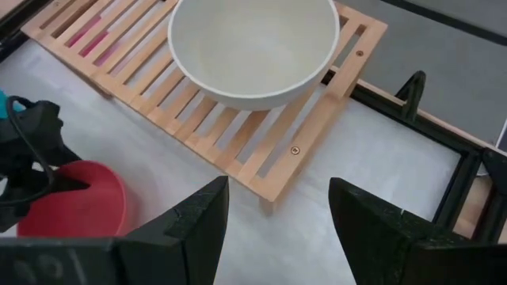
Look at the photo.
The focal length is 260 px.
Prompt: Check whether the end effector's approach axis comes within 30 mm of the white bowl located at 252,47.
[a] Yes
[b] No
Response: [b]

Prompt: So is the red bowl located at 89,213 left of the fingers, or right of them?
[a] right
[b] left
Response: [b]

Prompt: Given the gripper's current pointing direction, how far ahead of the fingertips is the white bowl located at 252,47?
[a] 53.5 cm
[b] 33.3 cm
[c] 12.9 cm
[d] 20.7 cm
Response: [d]

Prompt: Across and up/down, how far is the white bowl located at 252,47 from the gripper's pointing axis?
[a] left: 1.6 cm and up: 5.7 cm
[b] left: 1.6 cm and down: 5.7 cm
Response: [a]

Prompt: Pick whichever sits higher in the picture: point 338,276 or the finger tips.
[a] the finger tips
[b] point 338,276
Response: [a]

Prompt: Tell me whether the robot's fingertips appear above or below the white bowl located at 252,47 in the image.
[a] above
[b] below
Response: [b]

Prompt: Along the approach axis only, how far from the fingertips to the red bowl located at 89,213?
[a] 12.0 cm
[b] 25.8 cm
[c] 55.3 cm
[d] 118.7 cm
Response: [b]

